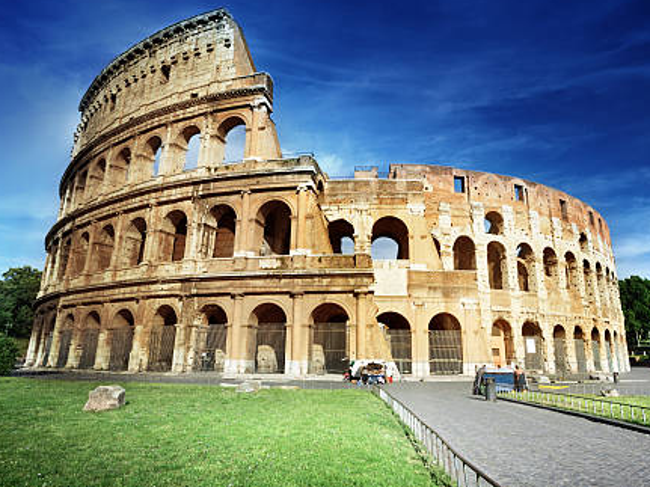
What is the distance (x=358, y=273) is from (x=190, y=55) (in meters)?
17.9

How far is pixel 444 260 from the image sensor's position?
26662 mm

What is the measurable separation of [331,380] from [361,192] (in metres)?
12.0

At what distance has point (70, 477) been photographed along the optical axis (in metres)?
5.35

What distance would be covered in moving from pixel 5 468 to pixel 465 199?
26668mm

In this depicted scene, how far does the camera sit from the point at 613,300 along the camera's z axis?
34.9 metres

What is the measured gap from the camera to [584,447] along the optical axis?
7.16 metres

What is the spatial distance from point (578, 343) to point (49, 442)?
3181 cm

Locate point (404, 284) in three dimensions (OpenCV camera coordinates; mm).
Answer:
(4602, 2288, 23355)

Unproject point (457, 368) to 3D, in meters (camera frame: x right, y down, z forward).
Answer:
(7.49, 6.98, 22.98)

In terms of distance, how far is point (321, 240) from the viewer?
22108 millimetres

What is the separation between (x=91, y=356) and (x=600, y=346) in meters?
35.0

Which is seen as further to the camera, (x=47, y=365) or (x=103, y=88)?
(x=103, y=88)

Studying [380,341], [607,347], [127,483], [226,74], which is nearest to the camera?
[127,483]

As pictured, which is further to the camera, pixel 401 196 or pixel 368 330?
pixel 401 196

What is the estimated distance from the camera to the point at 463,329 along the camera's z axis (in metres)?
23.1

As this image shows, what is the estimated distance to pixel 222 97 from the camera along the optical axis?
24.0 meters

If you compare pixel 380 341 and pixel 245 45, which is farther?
pixel 245 45

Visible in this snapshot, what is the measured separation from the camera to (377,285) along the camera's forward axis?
23531 mm

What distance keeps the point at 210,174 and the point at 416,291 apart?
43.4ft

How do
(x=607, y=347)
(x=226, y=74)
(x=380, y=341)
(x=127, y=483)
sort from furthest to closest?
(x=607, y=347) > (x=226, y=74) > (x=380, y=341) > (x=127, y=483)

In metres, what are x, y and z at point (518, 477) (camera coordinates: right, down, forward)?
(2.61, 3.14, 5.52)

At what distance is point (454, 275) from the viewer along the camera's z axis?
23396 mm
